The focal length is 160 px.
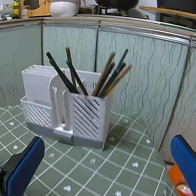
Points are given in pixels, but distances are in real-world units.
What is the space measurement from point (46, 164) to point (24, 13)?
1302mm

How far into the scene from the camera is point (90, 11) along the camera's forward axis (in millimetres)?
1055

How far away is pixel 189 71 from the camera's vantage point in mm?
563

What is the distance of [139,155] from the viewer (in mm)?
390

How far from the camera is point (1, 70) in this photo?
79.6cm

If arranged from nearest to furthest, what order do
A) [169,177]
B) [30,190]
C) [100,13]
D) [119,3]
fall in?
[30,190] < [169,177] < [119,3] < [100,13]

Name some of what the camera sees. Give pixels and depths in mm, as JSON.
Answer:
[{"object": "green checked tablecloth", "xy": [87, 176], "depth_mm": 326}]

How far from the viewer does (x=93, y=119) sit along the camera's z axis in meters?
0.350

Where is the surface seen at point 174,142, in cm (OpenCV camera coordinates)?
(5.7, 3.3, 10.4)

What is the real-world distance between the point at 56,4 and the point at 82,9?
0.209 meters

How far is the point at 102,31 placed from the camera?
72.6cm

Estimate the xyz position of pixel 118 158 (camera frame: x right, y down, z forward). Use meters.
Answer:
(0.052, 0.157, 0.380)

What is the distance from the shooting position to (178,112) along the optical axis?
2.148ft

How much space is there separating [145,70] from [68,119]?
459 mm

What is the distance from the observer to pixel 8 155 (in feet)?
1.146

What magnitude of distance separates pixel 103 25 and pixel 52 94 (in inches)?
20.38

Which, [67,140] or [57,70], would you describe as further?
[67,140]

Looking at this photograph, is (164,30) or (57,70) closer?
(57,70)
